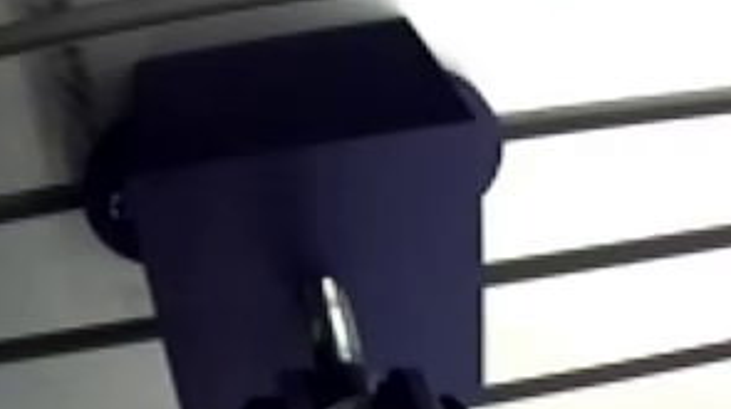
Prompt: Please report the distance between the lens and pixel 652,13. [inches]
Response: The z-distance from the camera to pixel 652,13 is 11 inches.

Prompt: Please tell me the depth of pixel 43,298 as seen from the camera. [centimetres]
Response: Pixel 43,298 appears at a camera distance of 28 centimetres.

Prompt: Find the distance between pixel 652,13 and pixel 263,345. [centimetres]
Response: Straight-line distance, pixel 652,13 to pixel 263,345: 15 centimetres.

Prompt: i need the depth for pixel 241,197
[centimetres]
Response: Measured from the camera, pixel 241,197 is 20 centimetres away.

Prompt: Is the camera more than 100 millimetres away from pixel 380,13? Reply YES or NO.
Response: YES

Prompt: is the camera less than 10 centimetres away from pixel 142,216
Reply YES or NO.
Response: NO

